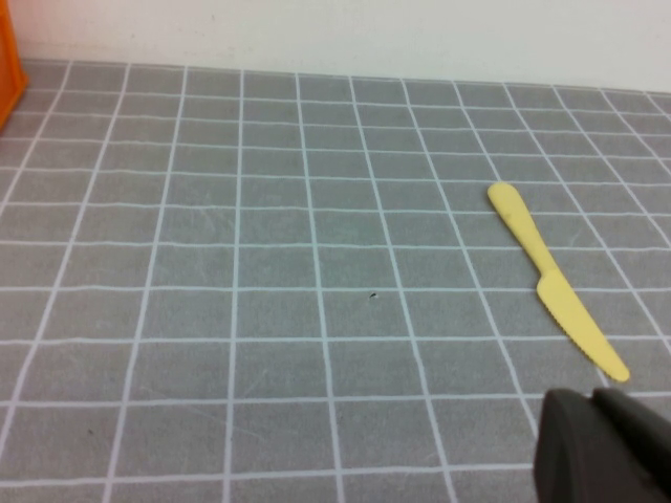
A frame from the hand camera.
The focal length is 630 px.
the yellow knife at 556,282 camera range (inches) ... 17
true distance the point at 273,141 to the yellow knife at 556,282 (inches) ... 10
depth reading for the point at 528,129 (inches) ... 23
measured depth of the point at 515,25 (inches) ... 24
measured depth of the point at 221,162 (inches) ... 19
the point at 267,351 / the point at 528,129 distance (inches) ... 14
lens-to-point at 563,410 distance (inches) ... 4
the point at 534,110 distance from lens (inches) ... 24
